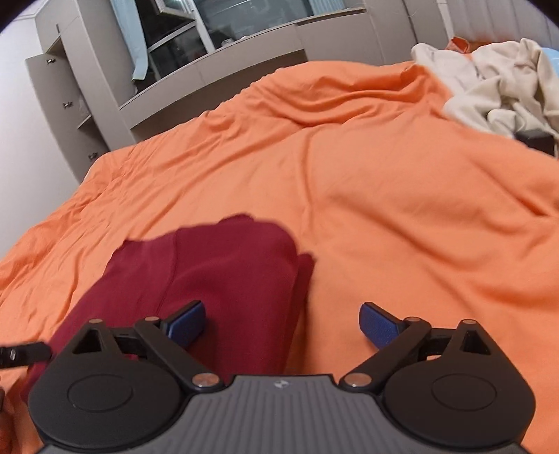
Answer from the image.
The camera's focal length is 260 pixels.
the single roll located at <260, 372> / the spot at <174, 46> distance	no single roll in view
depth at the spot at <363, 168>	27.4 cm
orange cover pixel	<401, 210>
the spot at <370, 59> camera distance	126.9 cm
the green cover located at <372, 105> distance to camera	green cover not found
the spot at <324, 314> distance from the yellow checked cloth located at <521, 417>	not in the image
